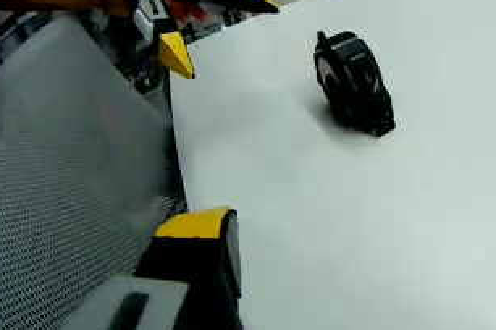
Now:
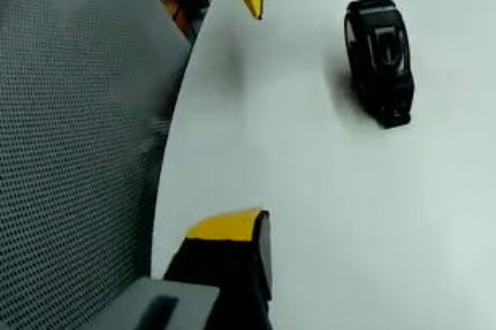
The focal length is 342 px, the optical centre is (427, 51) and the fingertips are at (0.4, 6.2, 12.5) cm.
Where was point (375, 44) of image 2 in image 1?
[352, 70]
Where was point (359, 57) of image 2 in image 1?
[339, 85]
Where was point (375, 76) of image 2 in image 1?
[359, 97]
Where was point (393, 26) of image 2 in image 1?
[362, 52]
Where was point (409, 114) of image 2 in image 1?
[393, 120]
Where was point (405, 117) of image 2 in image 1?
[391, 124]
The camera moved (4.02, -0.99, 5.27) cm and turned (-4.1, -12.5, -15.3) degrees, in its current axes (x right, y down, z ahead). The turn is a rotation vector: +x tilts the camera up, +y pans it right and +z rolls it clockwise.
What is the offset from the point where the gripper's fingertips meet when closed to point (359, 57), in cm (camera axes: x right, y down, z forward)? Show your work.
In image 1: (339, 85)
Lens distortion: small
Corrected for the turn = (339, 85) rotated by (4.1, 12.5, 15.3) degrees = (412, 46)
Disparity in x = 412 − 359 = 53 px
Pixels from centre = 412 − 427 = -15 px
Depth = (focal length × move right − pixels from centre × move ahead) ÷ disparity = (342 × 4.02 − (-15) × 5.27) ÷ 53 = (1374.84 − (-79.05)) ÷ 53 = 1453.89 ÷ 53 = 27.4 cm
Right of the camera = (x − centre x) × depth ÷ focal length = (359 − 427) × 27.4 ÷ 342 = -5.4 cm
Down from the camera = (y − centre y) × depth ÷ focal length = (57 − 51) × 27.4 ÷ 342 = 0.5 cm
From the fingertips = (right, down, depth) − fingertips = (-5.4, 0.5, 27.4) − (0.4, 6.2, 12.5) = (-5.8, -5.7, 14.9) cm
Between the fingers? no
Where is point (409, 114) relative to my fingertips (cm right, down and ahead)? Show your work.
In image 1: (393, 120)
Lens distortion: small
Corrected for the turn = (393, 120) rotated by (4.1, 12.5, 15.3) degrees = (453, 94)
Disparity in x = 453 − 409 = 44 px
Pixels from centre = 453 − 427 = 26 px
Depth = (focal length × move right − pixels from centre × move ahead) ÷ disparity = (342 × 4.02 − 26 × 5.27) ÷ 44 = (1374.84 − 137.02) ÷ 44 = 1237.82 ÷ 44 = 28.1 cm
Right of the camera = (x − centre x) × depth ÷ focal length = (409 − 427) × 28.1 ÷ 342 = -1.5 cm
Down from the camera = (y − centre y) × depth ÷ focal length = (114 − 51) × 28.1 ÷ 342 = 5.2 cm
From the fingertips = (right, down, depth) − fingertips = (-1.5, 5.2, 28.1) − (0.4, 6.2, 12.5) = (-1.9, -1.0, 15.6) cm
Between the fingers? no
